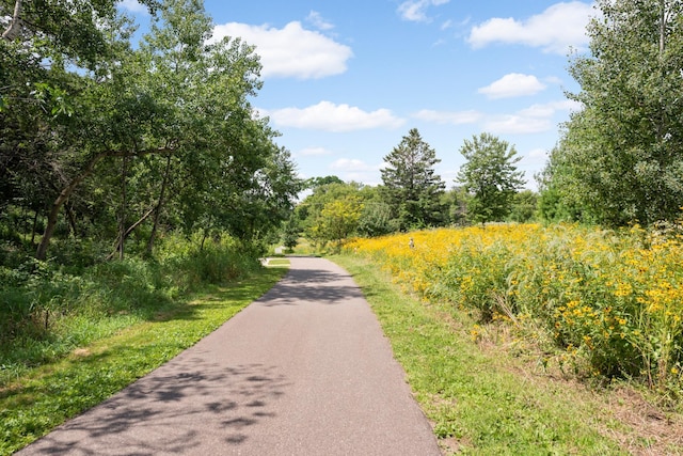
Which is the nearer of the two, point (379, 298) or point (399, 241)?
point (379, 298)

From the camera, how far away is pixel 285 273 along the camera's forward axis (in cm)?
2088

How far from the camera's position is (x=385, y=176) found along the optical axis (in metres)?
54.5

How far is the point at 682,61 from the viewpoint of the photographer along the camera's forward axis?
11648 mm

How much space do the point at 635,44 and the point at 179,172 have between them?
651 inches

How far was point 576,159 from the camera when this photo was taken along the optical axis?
13.6m

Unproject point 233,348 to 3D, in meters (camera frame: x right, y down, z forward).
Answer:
(-1.84, 2.05, 6.71)

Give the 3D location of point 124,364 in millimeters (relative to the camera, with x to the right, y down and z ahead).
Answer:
(-3168, 1993, 5766)

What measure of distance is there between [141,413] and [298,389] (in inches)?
68.0

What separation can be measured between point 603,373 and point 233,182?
18.7m

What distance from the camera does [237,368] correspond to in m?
5.66

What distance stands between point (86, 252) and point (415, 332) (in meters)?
13.6

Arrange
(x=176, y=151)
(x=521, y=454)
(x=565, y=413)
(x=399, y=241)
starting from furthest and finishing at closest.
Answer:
(x=399, y=241), (x=176, y=151), (x=565, y=413), (x=521, y=454)

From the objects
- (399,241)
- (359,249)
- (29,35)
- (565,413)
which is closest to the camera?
(565,413)

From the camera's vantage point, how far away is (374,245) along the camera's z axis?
26.4m

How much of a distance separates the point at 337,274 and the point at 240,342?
12904mm

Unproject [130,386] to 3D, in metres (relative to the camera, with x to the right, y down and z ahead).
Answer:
(-2.69, 2.02, 5.04)

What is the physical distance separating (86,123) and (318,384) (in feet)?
32.3

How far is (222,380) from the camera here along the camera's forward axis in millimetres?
5180

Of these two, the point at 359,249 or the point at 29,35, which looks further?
the point at 359,249

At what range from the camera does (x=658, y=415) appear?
389cm

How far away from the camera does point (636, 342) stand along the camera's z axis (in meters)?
4.18

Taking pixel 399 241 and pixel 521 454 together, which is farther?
pixel 399 241
